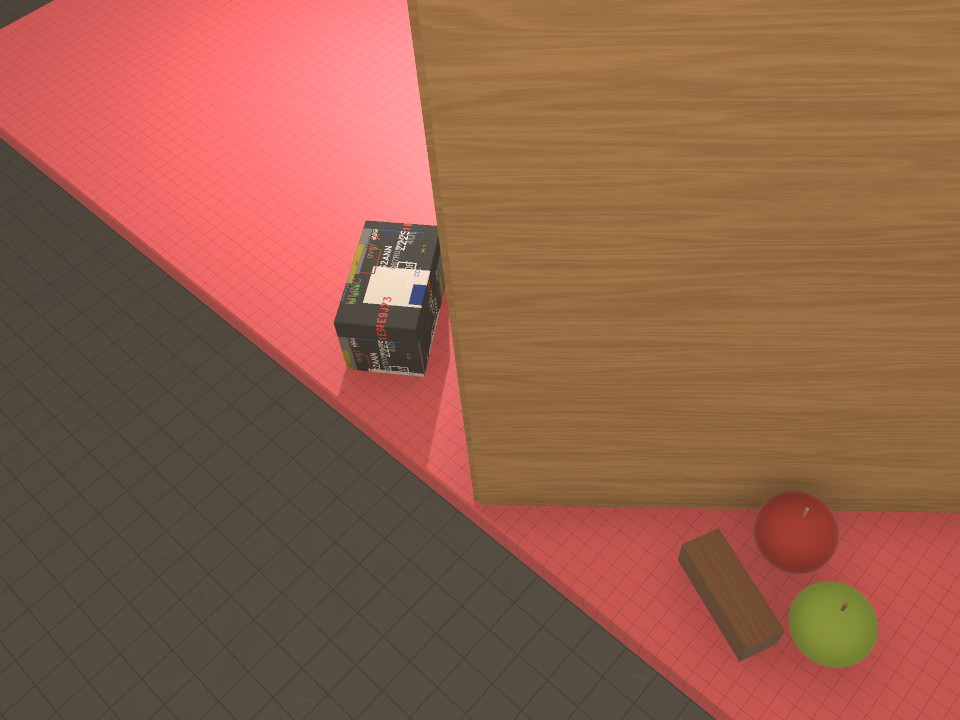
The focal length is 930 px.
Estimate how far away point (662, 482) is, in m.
0.733
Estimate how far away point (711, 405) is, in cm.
64.1
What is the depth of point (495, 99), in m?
0.439
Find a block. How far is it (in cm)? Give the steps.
Location: (730, 594)
Edge pixels: (696, 538), (764, 649)
Size in pixels = √((764 − 696)² + (649 − 538)²) = 130 px
Actual size ≈ 9.2 cm
Depth = focal length × actual size ÷ size in pixels = 930 × 9.2 ÷ 130 = 65.8 cm
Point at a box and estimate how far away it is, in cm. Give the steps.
Location: (391, 299)
Edge pixels: (374, 371), (408, 224)
Size in pixels = √((408 − 374)² + (371 − 224)²) = 151 px
Actual size ≈ 14.1 cm
Depth = focal length × actual size ÷ size in pixels = 930 × 14.1 ÷ 151 = 86.8 cm
